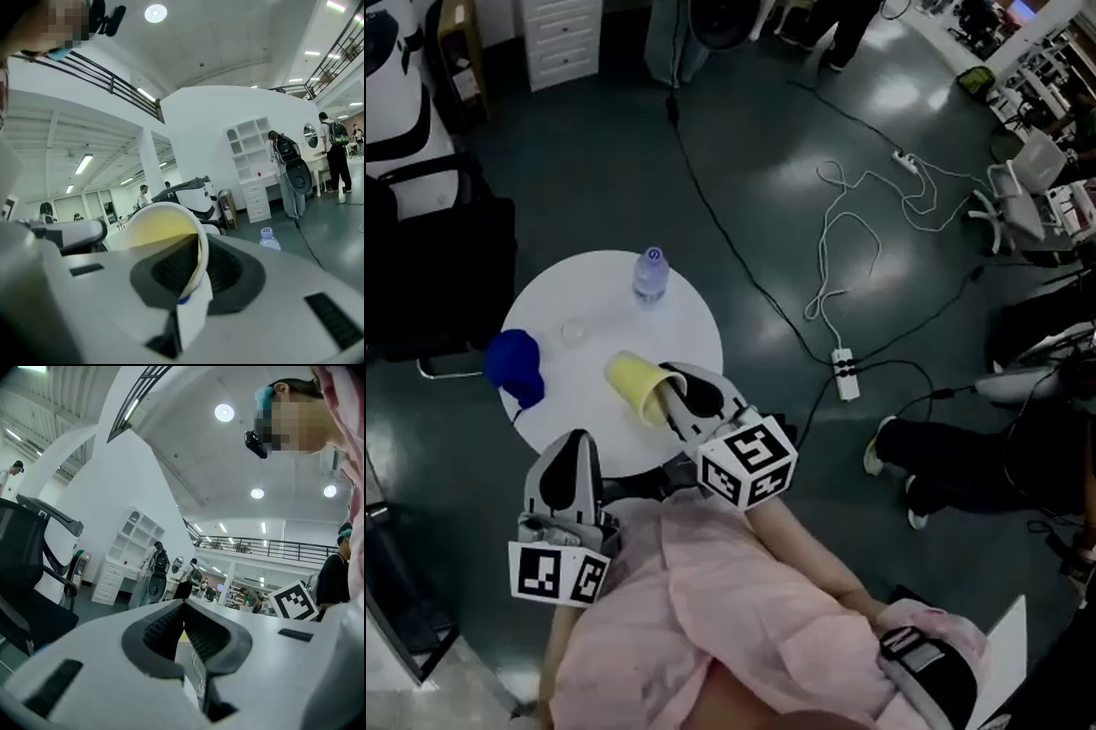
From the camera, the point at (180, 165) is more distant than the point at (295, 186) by 170.8 cm.
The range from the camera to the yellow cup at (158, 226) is 12.6 cm.
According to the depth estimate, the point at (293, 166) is 93.9 cm from the camera.
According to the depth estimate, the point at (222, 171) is 221.7 cm from the camera.
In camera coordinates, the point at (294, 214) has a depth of 104.7 cm.
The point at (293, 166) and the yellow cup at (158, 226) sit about 169.4 cm from each other.
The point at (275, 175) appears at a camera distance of 132.0 cm.
